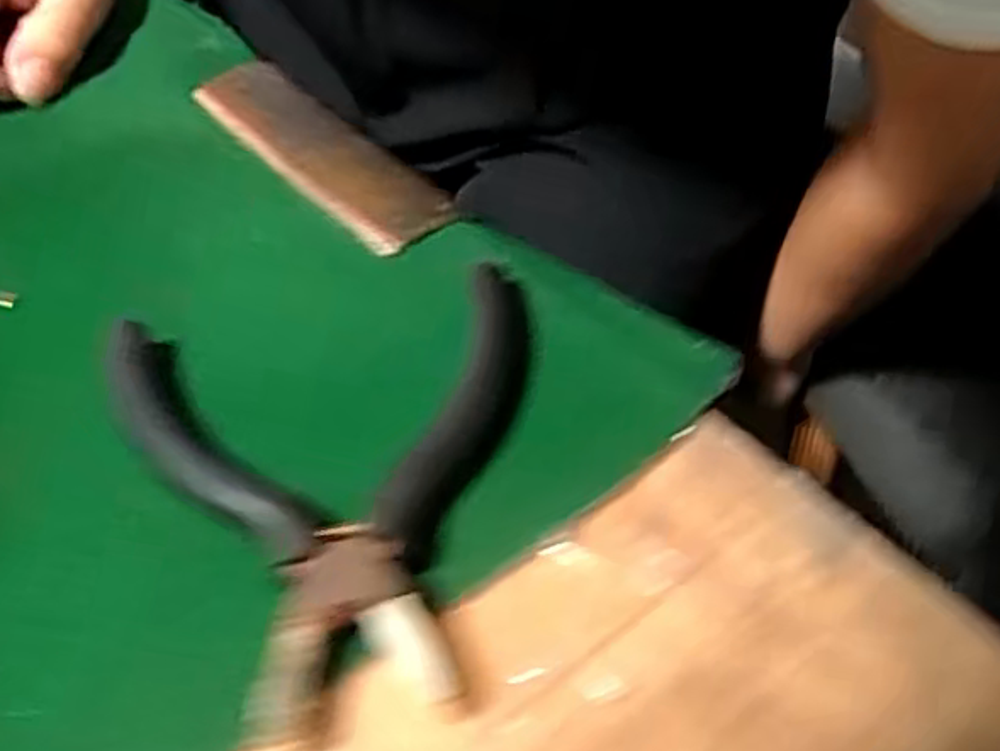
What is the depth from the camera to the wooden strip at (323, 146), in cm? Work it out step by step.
Opposite edges: (222, 73), (425, 236)
Real size across the line of sight ≈ 8.5 cm
Size in the image = sqrt((425 - 222)^2 + (236 - 73)^2) = 260 px
Focal length ≈ 980 px
Distance from the camera = focal length * real size / size in the image = 980 * 8.5 / 260 = 32.0 cm
